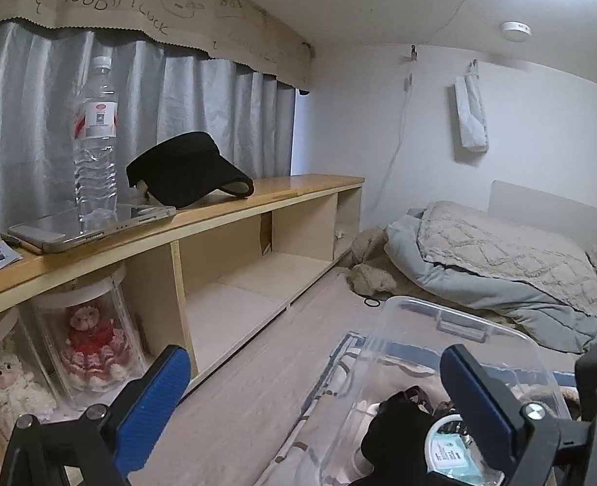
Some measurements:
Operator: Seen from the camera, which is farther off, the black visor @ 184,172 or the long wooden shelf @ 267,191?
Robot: the long wooden shelf
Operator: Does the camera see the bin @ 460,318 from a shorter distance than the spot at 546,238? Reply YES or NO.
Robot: YES
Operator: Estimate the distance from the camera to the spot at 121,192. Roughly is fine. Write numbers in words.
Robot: fifty-eight centimetres
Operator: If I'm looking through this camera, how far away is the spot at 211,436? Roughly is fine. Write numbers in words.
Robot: thirty-six centimetres
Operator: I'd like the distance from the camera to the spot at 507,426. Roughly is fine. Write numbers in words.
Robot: five centimetres
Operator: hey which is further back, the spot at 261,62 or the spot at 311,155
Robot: the spot at 311,155
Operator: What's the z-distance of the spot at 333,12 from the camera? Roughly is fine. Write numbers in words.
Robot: eighty-five centimetres
